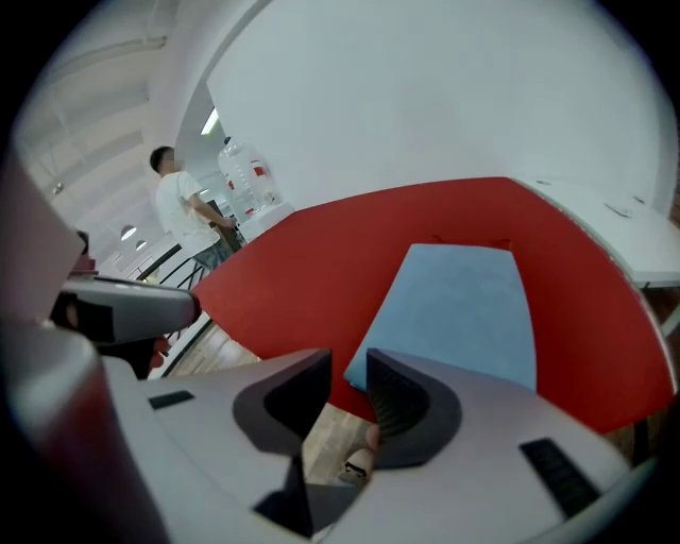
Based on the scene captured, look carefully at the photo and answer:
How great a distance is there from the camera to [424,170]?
53.0 centimetres

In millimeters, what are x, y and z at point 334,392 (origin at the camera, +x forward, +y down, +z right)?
(117, 102, -9)

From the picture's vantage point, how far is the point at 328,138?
58.1cm

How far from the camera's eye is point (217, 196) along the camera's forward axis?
2876 mm

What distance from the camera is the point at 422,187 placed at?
1.674 feet

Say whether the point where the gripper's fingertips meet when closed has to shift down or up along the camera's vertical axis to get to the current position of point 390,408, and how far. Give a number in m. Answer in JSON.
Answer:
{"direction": "down", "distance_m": 0.024}

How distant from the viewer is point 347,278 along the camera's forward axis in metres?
0.24

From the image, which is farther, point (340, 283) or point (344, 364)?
point (340, 283)

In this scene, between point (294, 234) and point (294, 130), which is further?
point (294, 130)

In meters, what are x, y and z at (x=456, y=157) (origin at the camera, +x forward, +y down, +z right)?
(0.448, -0.426, 0.415)

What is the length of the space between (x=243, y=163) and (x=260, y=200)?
0.22m

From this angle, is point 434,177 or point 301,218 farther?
point 301,218

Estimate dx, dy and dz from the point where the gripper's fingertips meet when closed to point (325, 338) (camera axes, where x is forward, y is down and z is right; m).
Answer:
(0.058, 0.019, -0.013)

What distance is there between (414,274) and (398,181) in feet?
1.89

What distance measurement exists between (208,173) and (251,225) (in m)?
3.60

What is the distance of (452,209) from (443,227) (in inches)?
3.87

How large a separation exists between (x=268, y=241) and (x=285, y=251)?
0.21m

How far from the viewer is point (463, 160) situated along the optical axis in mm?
442

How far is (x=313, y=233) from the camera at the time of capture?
1.505ft

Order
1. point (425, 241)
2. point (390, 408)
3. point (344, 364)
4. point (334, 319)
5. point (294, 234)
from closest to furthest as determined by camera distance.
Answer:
1. point (390, 408)
2. point (344, 364)
3. point (334, 319)
4. point (425, 241)
5. point (294, 234)

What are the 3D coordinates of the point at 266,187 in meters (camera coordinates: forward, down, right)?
(0.783, -0.473, -0.438)

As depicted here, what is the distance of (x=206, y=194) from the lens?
2.80m

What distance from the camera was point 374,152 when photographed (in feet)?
1.83

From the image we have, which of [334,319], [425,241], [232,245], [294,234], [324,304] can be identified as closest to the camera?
[334,319]

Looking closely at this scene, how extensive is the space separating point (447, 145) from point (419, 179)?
0.568 ft

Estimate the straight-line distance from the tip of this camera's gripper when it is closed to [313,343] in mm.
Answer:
67

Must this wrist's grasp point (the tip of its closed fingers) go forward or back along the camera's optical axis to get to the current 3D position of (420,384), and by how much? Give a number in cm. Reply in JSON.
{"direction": "back", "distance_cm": 4.9}
